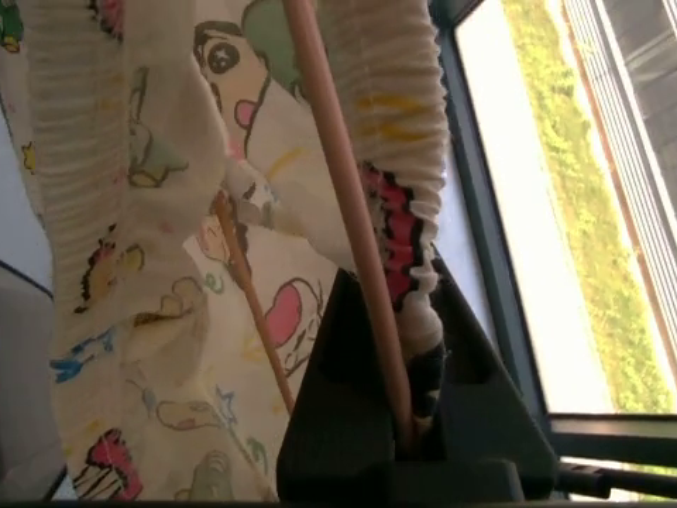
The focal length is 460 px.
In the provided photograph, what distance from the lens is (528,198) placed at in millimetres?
1260

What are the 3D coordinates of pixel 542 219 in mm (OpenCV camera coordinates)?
(559, -94, 1234)

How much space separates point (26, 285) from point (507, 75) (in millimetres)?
1313

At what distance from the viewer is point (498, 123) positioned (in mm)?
1315

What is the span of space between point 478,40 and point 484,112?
0.217 metres

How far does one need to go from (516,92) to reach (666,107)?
39.9 cm

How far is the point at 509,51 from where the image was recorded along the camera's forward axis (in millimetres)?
1261

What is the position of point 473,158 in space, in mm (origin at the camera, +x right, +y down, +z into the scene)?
(403, -284, 1352)

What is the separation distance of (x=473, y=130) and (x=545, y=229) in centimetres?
37.2

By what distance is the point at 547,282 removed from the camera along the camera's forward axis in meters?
1.241

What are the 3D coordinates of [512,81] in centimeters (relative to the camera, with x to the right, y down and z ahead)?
(49.0, -48.5, 126.5)

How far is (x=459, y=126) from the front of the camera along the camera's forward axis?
1342 mm

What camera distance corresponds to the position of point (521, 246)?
1.293m

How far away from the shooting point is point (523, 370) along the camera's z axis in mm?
1212

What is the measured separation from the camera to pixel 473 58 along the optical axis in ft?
4.499

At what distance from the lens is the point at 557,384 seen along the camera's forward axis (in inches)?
48.34

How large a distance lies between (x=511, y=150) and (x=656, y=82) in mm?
396

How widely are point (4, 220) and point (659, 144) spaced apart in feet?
4.635
